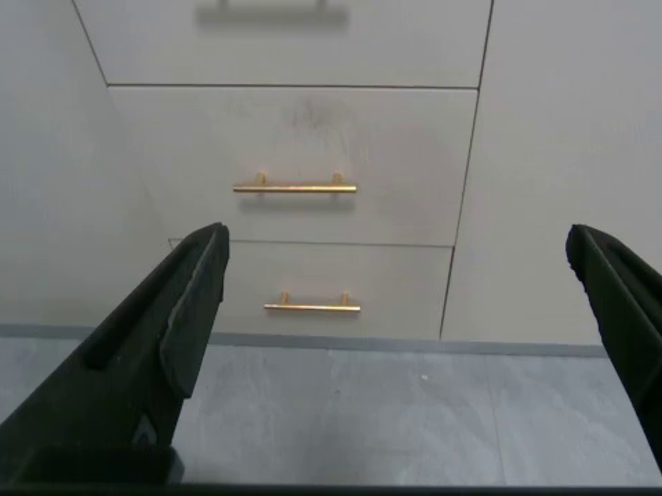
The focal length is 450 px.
Is the distance from the camera to the spot at pixel [54, 168] greater than the distance to the spot at pixel [287, 29]? Answer yes or no. yes
Estimate depth: the spot at pixel [498, 97]. approx. 46.8 cm
What's the distance from my viewpoint to the spot at pixel [406, 80]? approx. 46.7 cm
Distance from camera to the spot at pixel [283, 134]: does it exceed 20 cm? Answer yes or no. yes
